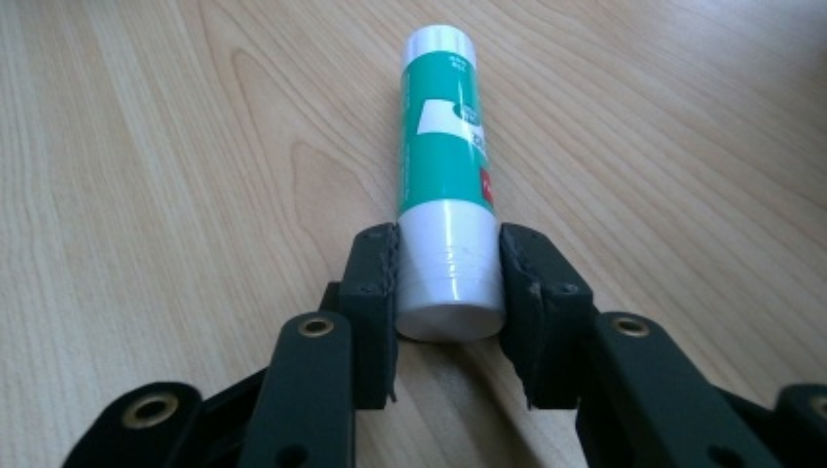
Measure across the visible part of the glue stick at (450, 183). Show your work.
Physical size ~ 2.0 cm
Opposite edges: (400, 183), (488, 183)
Size in pixels = 488 - 400 = 88 px
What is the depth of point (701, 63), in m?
0.165
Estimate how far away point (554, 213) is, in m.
0.127
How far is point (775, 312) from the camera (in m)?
0.111
